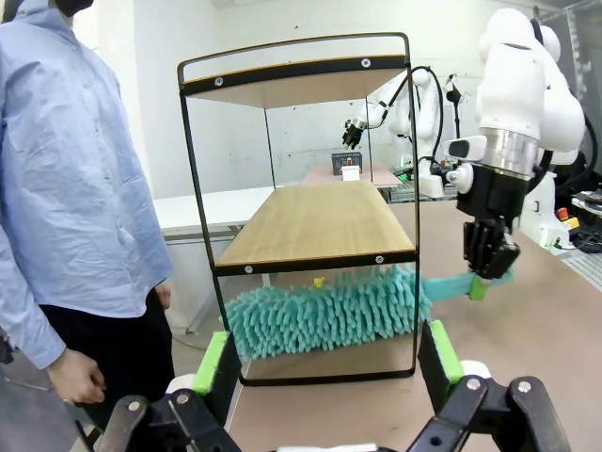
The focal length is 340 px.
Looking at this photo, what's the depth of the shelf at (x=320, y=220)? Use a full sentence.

The distance from the camera to the shelf at (x=320, y=220) is 43.0 cm.

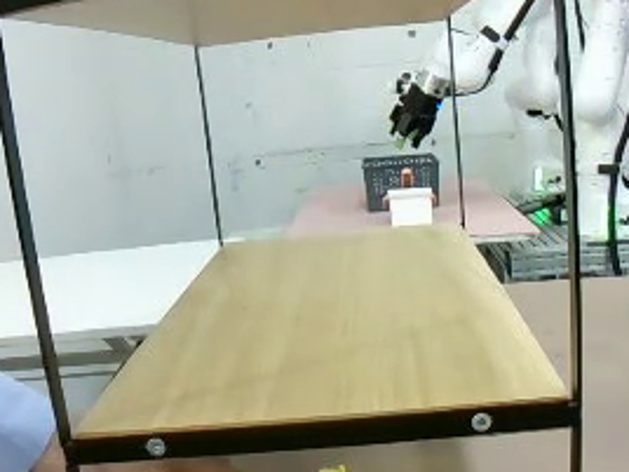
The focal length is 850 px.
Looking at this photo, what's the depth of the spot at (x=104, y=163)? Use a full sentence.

The distance from the camera to the spot at (x=104, y=163) is 324.0 cm.

